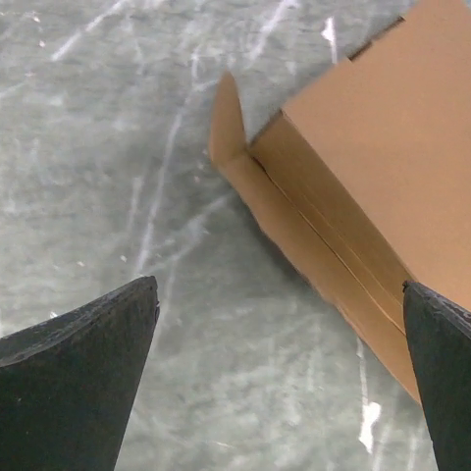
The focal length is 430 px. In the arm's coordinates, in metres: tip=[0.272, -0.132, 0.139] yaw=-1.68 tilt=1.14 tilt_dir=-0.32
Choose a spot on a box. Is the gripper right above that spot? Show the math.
Box: at (408, 179)
Spot straight below the gripper: (203, 304)
Error right in the image ≈ 0.105 m
Error up in the image ≈ 0.075 m
Image right, in the arm's axes = (cos(yaw), sin(yaw)) = (cos(-1.68), sin(-1.68)) = (-0.109, -0.994)
Image up, in the arm's axes = (-sin(yaw), cos(yaw)) = (0.994, -0.109)
Move = error right × image right + error up × image up = 0.105 × (-0.109, -0.994) + 0.075 × (0.994, -0.109) = (0.063, -0.113) m
Target = tip + move = (0.272, -0.132) + (0.063, -0.113) = (0.335, -0.245) m
Distance to move = √(0.063² + (-0.113)²) = 0.129 m
Lined up (within 0.02 m)? 0.129 ≥ 0.02, so no
